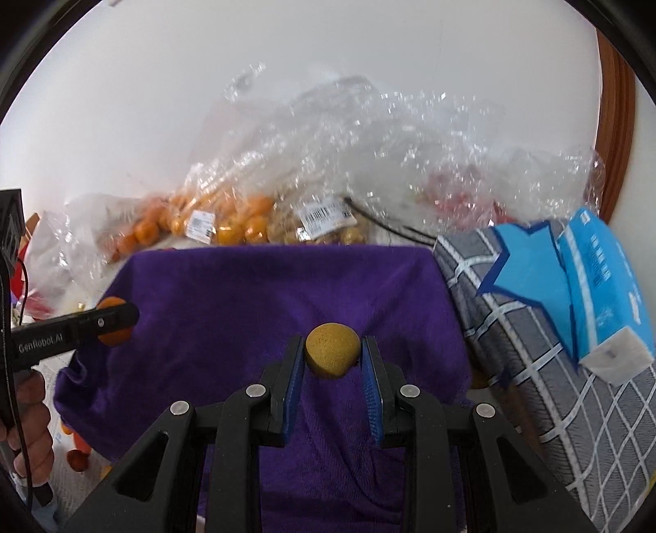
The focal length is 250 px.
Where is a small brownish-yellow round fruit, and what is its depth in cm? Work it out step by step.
Location: (333, 356)
Edges: (333, 322), (333, 379)
Size in the image = 379 − 322 = 57 px
True size ≈ 2.7 cm
Depth = focal length × true size ÷ size in the image = 250 × 2.7 ÷ 57 = 11.8 cm
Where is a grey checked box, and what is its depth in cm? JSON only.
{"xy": [533, 369], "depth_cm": 10.5}
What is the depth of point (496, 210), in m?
0.230
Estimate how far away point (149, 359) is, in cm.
17.2
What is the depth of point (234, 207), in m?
0.278
